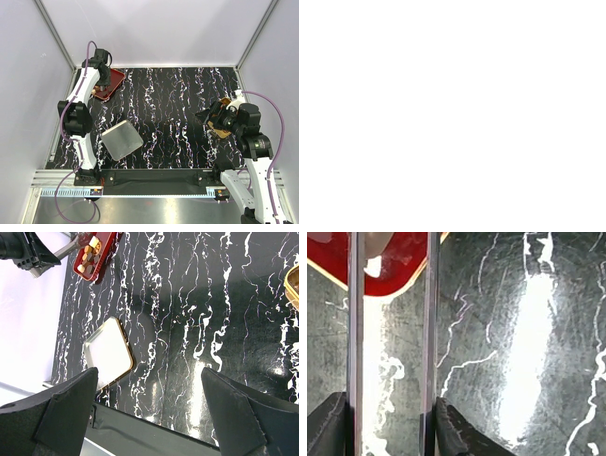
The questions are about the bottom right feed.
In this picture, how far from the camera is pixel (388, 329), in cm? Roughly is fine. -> about 29 cm
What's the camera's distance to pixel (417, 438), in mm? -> about 321 mm
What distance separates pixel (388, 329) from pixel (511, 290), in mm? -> about 89 mm
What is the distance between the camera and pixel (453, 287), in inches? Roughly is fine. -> about 11 in
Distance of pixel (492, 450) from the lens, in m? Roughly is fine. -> about 0.09 m
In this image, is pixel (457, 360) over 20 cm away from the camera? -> yes
